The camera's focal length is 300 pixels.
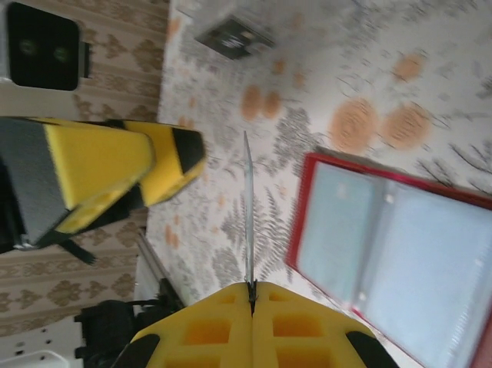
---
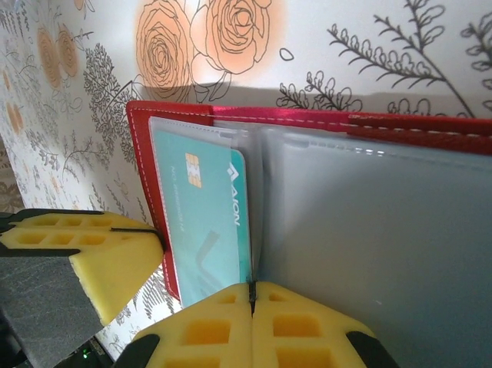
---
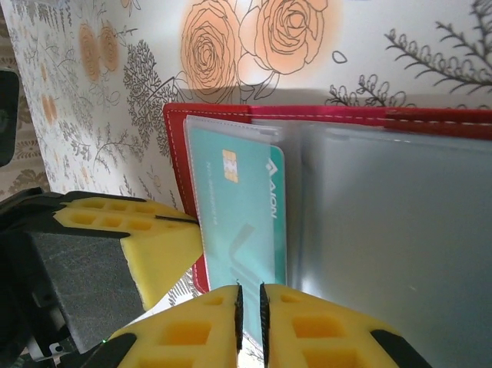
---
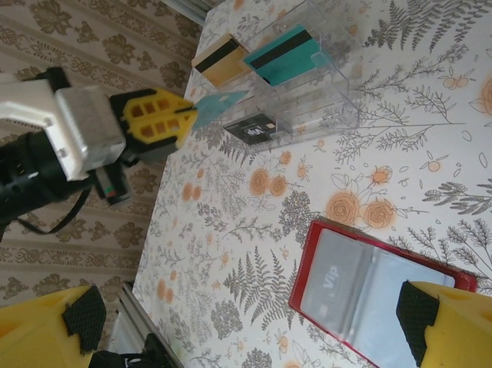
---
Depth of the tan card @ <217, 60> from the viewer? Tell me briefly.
Roughly 392mm.
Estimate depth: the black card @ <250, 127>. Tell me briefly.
418mm.
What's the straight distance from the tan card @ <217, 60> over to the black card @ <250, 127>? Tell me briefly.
I get 98mm.
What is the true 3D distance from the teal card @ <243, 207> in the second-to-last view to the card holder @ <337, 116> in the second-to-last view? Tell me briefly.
Just about 46mm.
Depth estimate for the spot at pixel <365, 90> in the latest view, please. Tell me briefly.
About 333mm from the camera.
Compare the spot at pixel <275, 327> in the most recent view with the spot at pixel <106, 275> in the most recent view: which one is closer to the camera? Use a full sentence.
It looks like the spot at pixel <275, 327> in the most recent view is nearer.
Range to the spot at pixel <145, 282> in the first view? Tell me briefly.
Somewhere near 683mm.
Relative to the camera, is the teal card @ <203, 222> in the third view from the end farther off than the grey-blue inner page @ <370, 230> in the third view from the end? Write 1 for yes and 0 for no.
1
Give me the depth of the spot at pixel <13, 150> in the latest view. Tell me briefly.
Roughly 223mm.
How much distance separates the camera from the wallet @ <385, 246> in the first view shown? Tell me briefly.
Roughly 191mm.
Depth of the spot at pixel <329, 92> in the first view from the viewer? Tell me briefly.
I'd say 244mm.
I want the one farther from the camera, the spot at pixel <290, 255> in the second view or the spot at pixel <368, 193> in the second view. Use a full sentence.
The spot at pixel <290, 255> in the second view is further.
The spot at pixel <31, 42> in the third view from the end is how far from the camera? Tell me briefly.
Roughly 227mm from the viewpoint.
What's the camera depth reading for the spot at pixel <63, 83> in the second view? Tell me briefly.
About 202mm.
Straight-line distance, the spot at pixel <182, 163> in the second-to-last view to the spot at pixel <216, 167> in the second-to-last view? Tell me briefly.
~38mm
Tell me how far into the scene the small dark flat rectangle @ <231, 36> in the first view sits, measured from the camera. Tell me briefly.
Depth: 306mm.
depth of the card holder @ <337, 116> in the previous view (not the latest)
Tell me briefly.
Looks like 83mm.
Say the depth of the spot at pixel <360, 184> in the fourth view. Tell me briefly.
312mm, roughly.
